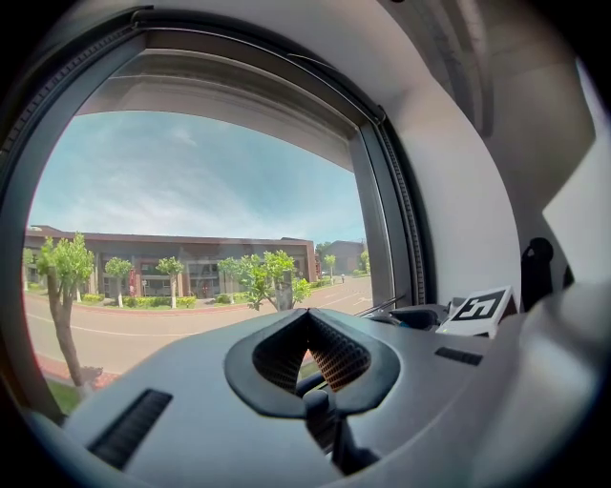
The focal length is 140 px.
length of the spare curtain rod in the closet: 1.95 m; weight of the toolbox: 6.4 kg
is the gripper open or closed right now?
looks closed, the tips are together
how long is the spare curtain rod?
1.95 m
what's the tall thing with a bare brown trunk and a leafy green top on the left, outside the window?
a tree
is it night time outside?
no, it's daytime
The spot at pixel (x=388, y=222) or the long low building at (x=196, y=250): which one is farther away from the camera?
The spot at pixel (x=388, y=222).
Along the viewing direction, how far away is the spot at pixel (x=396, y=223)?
38.2 centimeters.
